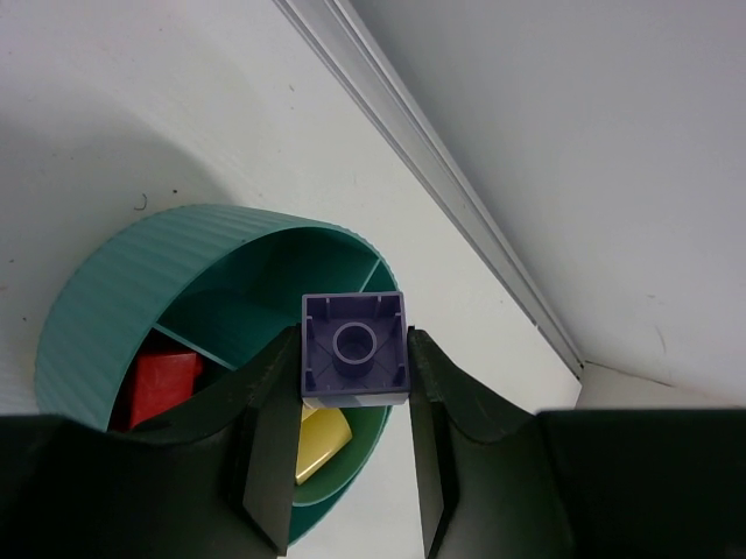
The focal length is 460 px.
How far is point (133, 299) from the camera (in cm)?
14.4
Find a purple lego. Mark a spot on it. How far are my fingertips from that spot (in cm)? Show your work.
Where the fingertips would meet: at (356, 336), depth ≈ 14.9 cm
Purple lego: at (356, 366), depth ≈ 13.0 cm
Ahead = object depth - fingertip depth = 13.0 - 14.9 = -1.9 cm
Right of the fingertips ≈ 0.1 cm
Down from the fingertips ≈ 0.6 cm
Straight-line distance = √(ahead² + right² + down²) = √((-1.9)² + 0.1² + 0.6²) = 2.0 cm
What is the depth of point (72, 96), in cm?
18.3
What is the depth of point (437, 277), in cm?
43.4
